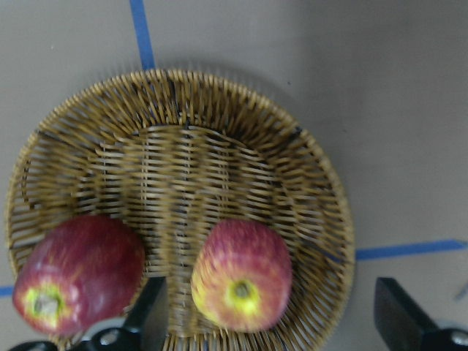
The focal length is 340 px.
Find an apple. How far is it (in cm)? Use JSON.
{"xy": [241, 281], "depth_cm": 20.9}
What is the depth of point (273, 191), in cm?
25.5
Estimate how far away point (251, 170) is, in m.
0.252
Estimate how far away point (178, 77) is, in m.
0.218
